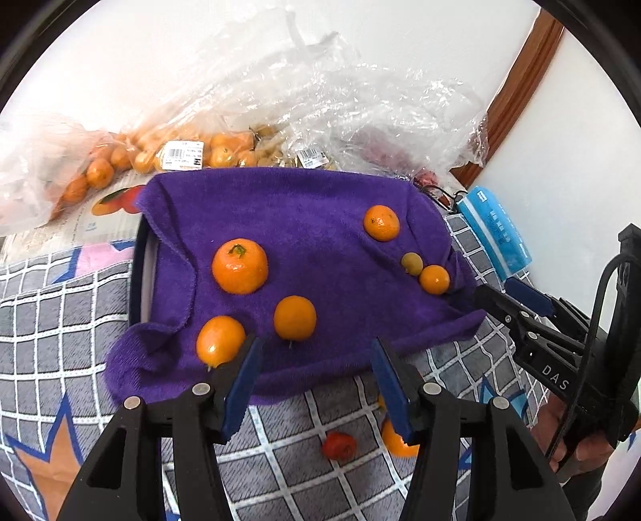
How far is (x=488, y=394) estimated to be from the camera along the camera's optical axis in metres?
0.208

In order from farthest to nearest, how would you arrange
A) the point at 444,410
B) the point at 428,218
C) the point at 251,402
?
the point at 428,218
the point at 251,402
the point at 444,410

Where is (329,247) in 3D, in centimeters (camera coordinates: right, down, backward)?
(1.3, -3.1, -24.6)

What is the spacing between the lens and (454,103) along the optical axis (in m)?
0.194

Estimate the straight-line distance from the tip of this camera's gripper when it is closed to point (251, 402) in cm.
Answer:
6.9

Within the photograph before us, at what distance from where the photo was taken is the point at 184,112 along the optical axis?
21.0 centimetres

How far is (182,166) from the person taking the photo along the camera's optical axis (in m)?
0.234

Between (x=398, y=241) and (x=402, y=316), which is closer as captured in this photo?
(x=402, y=316)

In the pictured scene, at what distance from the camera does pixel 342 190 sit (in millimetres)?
279

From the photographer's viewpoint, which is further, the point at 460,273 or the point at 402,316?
the point at 460,273

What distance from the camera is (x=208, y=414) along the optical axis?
0.215 feet

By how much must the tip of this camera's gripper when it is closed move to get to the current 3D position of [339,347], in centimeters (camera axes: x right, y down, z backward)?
(1.9, 2.1, -6.3)

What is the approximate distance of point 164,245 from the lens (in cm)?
18.5

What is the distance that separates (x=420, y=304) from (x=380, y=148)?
202 millimetres

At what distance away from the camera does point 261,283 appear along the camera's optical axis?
18.6cm

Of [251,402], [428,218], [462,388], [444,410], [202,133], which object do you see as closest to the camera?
[444,410]

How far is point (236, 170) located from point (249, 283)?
13.0 cm

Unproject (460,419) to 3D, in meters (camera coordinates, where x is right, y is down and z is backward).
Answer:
(0.048, 0.046, -0.061)

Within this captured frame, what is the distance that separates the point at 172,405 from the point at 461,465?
24.5 cm

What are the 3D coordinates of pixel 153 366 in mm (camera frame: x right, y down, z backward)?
(-102, 55, -123)

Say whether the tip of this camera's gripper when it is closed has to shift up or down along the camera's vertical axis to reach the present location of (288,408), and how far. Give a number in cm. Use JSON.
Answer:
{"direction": "down", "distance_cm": 5.9}

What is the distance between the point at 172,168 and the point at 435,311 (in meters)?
0.337

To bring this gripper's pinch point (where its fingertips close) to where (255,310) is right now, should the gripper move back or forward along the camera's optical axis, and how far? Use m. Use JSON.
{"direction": "forward", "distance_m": 0.059}

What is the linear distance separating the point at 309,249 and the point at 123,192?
0.773ft

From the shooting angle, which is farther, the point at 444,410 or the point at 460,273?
the point at 460,273

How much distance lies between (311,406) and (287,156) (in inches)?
10.13

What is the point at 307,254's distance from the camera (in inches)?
9.21
